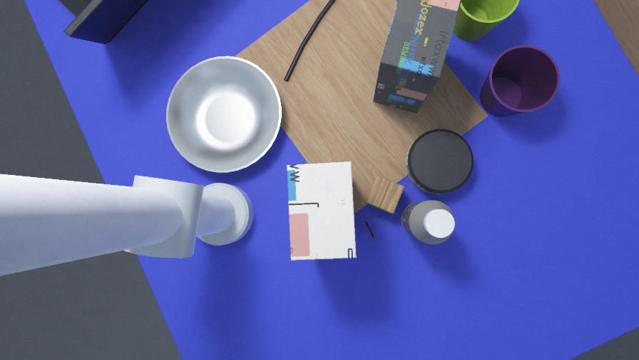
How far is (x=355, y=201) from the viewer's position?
0.595 m

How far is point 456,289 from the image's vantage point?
0.578 metres

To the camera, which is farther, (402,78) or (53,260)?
(402,78)

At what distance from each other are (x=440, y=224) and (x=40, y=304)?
1691 millimetres

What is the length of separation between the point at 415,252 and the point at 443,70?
25.6cm

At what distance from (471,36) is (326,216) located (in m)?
0.340

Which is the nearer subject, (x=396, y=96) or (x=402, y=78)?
(x=402, y=78)

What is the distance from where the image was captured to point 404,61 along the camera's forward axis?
43.8cm

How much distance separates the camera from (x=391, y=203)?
1.815ft

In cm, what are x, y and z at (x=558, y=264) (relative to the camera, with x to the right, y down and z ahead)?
(31.9, 11.3, 57.0)

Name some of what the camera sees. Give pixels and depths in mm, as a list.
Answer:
- cup [483, 11]: 596 mm
- box [415, 52]: 438 mm
- bottle [428, 221]: 452 mm

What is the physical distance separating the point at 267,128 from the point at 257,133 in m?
0.018

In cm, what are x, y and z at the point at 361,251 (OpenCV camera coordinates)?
(5.8, 9.9, 59.2)

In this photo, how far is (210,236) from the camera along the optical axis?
574 millimetres

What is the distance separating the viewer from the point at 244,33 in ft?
2.054

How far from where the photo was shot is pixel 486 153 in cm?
58.7

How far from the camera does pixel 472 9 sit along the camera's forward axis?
1.963 feet

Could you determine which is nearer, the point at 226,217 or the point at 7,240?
the point at 7,240
